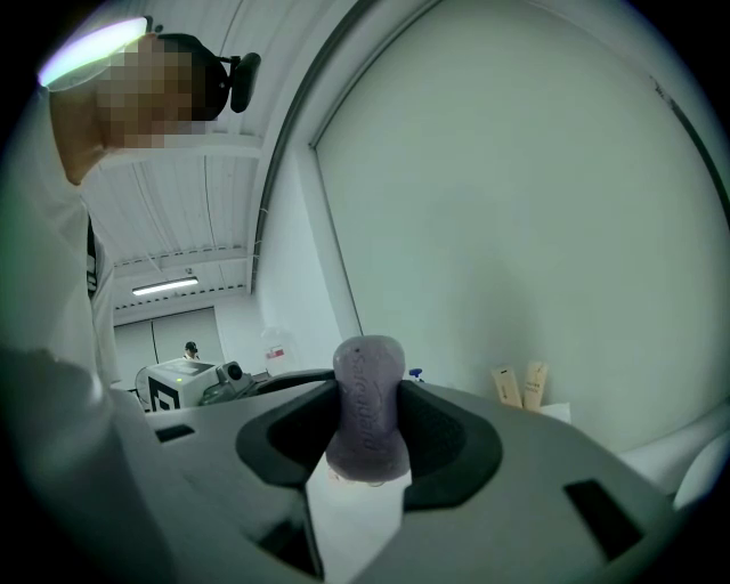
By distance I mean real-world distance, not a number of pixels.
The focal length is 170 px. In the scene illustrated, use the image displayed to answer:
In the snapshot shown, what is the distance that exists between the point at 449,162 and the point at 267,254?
2.187 m

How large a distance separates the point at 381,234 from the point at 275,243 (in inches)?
53.27

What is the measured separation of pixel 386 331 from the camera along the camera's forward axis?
2.665 ft

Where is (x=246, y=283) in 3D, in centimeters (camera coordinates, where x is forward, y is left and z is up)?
(364.4, 286.0, 28.3)

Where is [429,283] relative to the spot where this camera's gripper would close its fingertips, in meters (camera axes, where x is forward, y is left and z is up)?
(0.498, -0.237, 0.096)

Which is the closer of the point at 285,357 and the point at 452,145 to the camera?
the point at 452,145

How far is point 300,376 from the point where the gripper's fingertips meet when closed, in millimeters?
95

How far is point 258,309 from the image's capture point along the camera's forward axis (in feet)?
12.402

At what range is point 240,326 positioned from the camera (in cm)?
366.4

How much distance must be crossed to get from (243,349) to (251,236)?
2.893m

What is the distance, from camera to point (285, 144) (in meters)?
1.145

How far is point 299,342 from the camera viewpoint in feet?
4.764

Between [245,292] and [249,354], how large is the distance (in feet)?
5.188

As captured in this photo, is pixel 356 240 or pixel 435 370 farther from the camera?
pixel 356 240

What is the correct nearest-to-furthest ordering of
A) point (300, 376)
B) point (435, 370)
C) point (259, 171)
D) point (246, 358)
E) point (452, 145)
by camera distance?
point (300, 376) → point (452, 145) → point (435, 370) → point (259, 171) → point (246, 358)

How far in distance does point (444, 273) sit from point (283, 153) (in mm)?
1696

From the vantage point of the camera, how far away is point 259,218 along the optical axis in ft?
6.378

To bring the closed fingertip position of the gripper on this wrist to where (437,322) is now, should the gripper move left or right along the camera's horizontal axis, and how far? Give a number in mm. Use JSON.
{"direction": "right", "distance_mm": 267}

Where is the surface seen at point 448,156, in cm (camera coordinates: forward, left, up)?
(45.4, -27.8, 46.6)

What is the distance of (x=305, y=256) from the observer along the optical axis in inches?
40.54

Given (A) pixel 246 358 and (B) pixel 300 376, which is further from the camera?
(A) pixel 246 358

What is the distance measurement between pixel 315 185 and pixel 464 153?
36.42 inches

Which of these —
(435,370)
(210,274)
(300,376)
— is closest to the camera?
(300,376)

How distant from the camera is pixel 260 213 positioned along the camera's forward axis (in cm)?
187.7

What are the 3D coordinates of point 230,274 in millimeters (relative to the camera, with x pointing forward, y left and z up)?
(3232, 3000, 465)

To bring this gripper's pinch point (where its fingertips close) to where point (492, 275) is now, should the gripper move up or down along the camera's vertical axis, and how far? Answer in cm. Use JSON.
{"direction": "up", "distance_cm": 11.1}

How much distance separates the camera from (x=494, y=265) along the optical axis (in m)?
0.428
